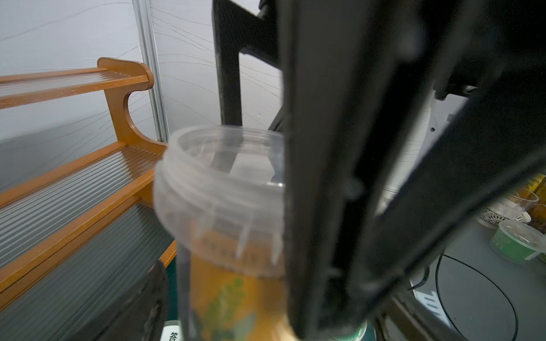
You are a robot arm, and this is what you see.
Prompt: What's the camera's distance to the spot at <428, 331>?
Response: Roughly 0.063 m from the viewpoint.

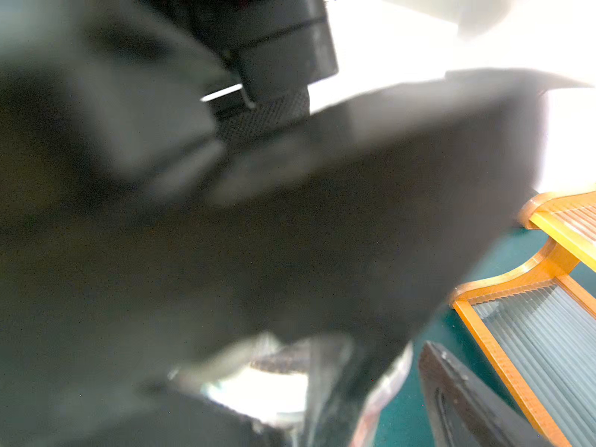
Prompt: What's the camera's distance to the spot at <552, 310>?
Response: Roughly 0.345 m from the viewpoint.

